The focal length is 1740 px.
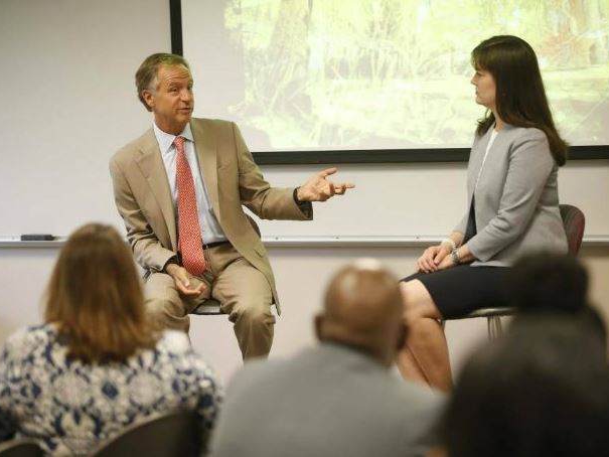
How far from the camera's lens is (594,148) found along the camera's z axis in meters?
7.81

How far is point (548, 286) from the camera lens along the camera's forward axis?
9.62 ft

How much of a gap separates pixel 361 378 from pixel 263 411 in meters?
0.17

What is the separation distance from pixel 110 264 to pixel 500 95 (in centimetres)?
281

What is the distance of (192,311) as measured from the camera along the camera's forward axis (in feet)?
21.2

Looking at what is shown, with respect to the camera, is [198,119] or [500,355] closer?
[500,355]

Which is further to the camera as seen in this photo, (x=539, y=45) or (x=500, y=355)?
(x=539, y=45)

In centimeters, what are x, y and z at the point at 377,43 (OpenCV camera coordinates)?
(34, -85, 805)

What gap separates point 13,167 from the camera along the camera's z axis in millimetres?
8791

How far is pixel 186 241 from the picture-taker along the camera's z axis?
6.54 metres

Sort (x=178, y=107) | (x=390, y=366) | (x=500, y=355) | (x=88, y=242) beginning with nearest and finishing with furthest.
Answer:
(x=500, y=355) < (x=390, y=366) < (x=88, y=242) < (x=178, y=107)

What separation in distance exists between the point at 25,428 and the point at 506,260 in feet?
9.21

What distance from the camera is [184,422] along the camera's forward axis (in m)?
3.39

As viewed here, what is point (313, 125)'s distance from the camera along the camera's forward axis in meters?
8.22

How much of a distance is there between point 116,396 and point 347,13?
15.5 feet

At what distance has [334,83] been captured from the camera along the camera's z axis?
8.16 meters

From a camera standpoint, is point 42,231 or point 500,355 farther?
point 42,231

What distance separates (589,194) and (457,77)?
0.80 m

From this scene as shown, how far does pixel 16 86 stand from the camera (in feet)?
28.7

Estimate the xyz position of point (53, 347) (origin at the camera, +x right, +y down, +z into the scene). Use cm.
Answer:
(-52, 25, 361)

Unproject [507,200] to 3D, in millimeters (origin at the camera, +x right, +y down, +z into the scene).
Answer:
(707, -96, 6050)

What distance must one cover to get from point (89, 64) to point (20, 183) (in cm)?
72

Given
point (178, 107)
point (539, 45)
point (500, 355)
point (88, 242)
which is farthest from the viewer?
point (539, 45)
